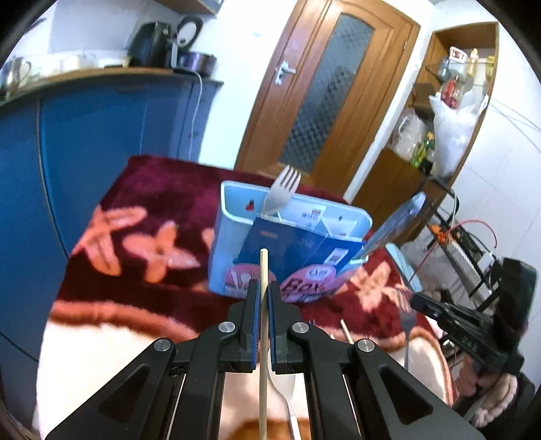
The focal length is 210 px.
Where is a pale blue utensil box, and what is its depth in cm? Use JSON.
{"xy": [236, 234], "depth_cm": 17.2}
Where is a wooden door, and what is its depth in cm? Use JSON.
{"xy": [324, 87], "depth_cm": 110.3}
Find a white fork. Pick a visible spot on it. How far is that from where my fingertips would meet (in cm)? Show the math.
Where the fingertips would meet: pixel (265, 286), depth ≈ 13.1 cm
White fork: pixel (282, 189), depth ≈ 21.8 cm
Ahead = object depth − fingertip depth = 21.8 − 13.1 = 8.7 cm
Right of the fingertips ≈ 1.7 cm
Down from the fingertips ≈ -7.9 cm
Straight-line distance = √(ahead² + right² + down²) = √(8.7² + 1.7² + (-7.9)²) = 11.9 cm
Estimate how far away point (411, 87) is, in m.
0.90
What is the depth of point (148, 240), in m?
0.24
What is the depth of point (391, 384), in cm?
4.4
